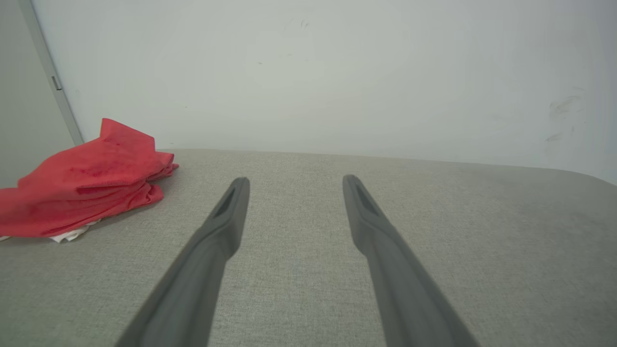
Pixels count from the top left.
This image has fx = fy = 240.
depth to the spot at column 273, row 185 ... 37cm.
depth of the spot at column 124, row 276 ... 22cm.
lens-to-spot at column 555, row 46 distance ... 56cm.
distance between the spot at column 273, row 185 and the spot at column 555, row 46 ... 79cm.
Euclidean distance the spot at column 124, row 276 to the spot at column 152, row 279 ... 3cm.
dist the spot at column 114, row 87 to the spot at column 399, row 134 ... 79cm.
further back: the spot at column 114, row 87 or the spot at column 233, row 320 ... The spot at column 114, row 87.
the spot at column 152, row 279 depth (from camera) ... 22cm.
